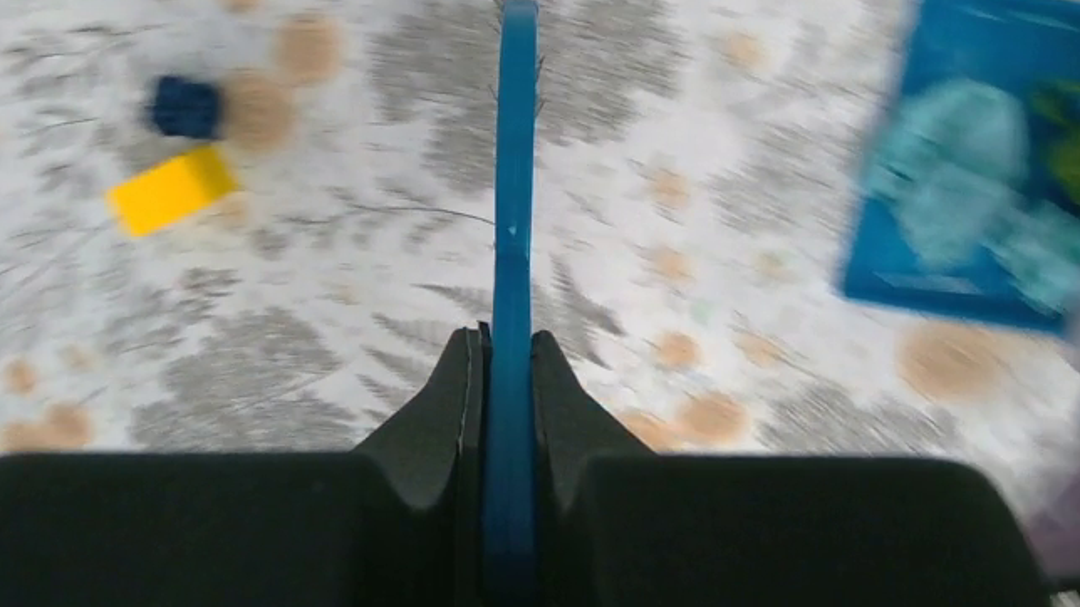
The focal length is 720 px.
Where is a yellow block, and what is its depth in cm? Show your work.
Location: (186, 185)
Endpoints: (120, 216), (226, 166)
Span in pixels = sqrt((226 - 120)^2 + (216 - 166)^2) = 117 px
True span ≈ 5.4 cm
Distance from the camera = focal length * true span / span in pixels = 720 * 5.4 / 117 = 33.2 cm
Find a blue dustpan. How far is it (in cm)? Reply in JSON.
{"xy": [1010, 39], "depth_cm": 26.3}
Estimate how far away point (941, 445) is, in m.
0.325
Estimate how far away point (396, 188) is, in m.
0.330
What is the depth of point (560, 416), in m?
0.094
